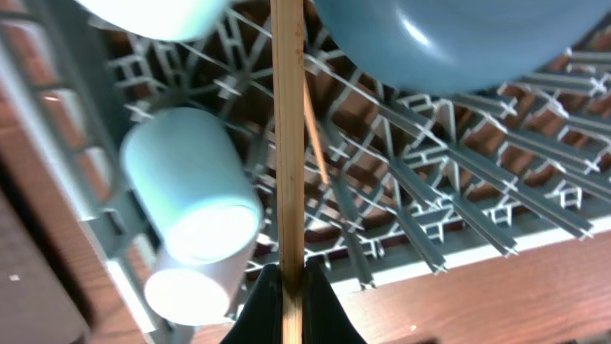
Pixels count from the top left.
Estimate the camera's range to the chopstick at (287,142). The distance from the camera to the chopstick at (287,142) is 3.3in.
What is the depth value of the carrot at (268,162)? No carrot in view, so I can't say.
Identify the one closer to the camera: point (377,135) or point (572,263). Weighing point (377,135) against point (572,263) for camera distance, the nearer is point (377,135).
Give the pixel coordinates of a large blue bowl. (450,32)
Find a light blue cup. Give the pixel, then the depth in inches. (185,182), 7.0in
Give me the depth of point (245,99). The estimated depth of point (245,99) from the camera is 10.5in.
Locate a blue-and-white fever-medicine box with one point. I can't find the blue-and-white fever-medicine box in this picture.
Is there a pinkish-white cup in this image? Yes
